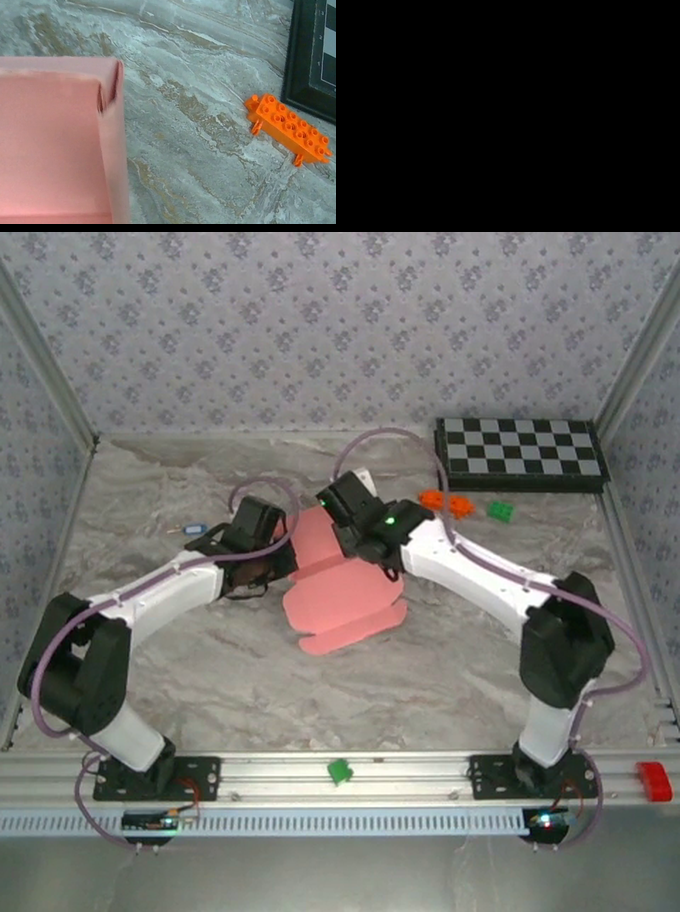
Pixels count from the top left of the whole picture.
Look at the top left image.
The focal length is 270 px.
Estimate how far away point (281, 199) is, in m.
0.30
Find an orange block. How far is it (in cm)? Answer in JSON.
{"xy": [288, 129], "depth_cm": 30.1}
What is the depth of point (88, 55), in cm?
28.9
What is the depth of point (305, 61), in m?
0.32
